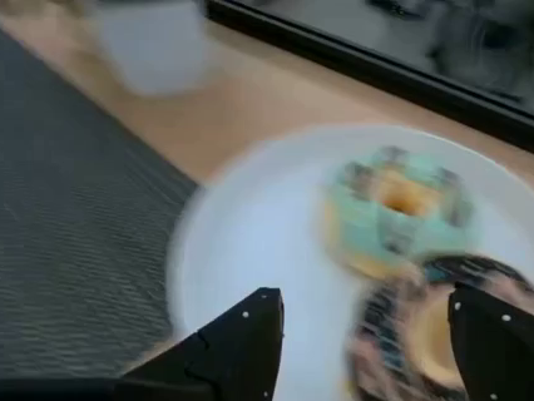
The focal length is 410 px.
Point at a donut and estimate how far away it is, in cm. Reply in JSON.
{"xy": [397, 207], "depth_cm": 21.3}
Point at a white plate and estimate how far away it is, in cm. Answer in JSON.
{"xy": [247, 244], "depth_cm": 20.6}
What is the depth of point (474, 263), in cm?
16.1
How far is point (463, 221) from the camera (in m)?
0.21
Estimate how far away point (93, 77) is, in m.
0.32
